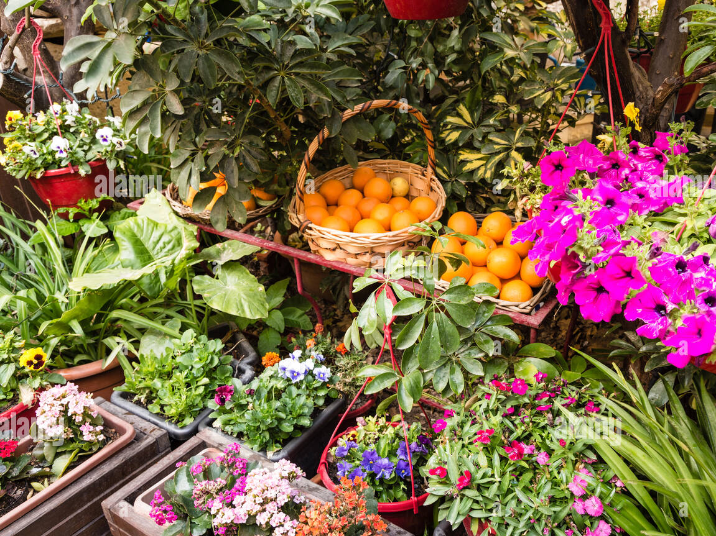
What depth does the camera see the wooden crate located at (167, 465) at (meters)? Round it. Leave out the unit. 1.5
